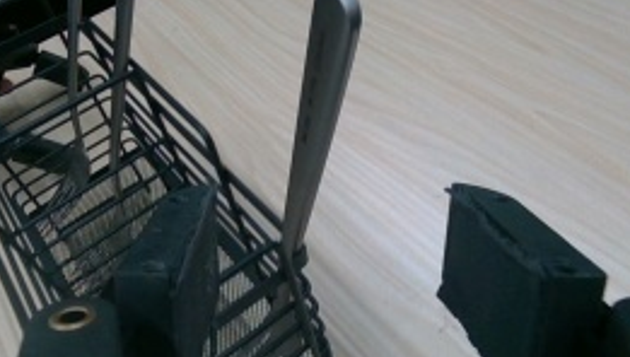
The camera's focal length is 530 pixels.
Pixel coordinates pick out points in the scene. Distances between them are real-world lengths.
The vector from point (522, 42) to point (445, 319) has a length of 24.1 centimeters.
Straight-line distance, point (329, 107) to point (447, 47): 33.2 centimeters.
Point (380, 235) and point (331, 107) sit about 20.8 centimeters from each other.
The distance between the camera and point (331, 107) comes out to 11.2 centimeters.
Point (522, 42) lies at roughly 40.9 centimeters from the camera.
